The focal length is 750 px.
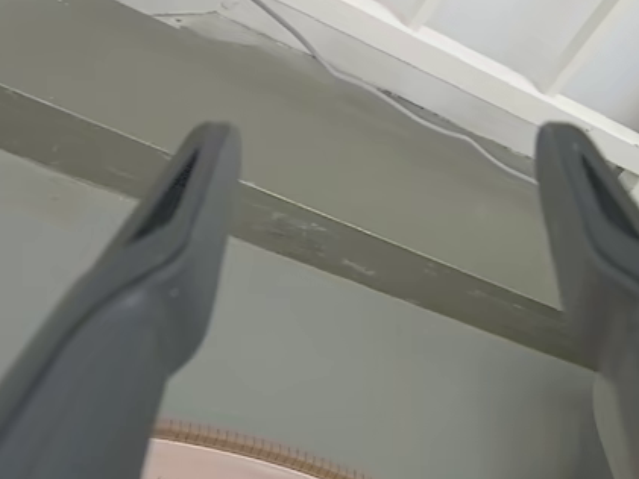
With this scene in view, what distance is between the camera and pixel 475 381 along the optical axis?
0.850m

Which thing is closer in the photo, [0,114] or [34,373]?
[34,373]

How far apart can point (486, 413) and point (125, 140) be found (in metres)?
0.474

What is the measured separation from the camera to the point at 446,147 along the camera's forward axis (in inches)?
40.92

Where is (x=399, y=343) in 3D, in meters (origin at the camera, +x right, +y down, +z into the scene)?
(0.088, 0.110, 0.836)

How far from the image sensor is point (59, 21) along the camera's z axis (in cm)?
81.9

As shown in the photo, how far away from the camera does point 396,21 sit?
2.630 ft

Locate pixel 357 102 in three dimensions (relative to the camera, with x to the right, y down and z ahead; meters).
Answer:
(0.052, -0.190, 1.012)

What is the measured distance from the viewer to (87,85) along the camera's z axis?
76.6cm

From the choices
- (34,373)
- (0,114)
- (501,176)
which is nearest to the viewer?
(34,373)

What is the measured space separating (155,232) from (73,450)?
0.028m

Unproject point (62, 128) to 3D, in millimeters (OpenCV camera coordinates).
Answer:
(-253, -111, 735)

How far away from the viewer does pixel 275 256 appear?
829 millimetres

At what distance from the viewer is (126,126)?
75.3 cm

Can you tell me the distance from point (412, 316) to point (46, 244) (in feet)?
1.317

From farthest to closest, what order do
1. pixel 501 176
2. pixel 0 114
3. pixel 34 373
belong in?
pixel 501 176 > pixel 0 114 > pixel 34 373

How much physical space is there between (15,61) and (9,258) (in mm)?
204

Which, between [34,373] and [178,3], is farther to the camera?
[178,3]

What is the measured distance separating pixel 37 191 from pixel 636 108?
890 millimetres

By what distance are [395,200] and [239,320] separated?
250 millimetres

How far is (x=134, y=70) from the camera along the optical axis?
0.820m

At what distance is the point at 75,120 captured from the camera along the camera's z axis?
2.389 ft
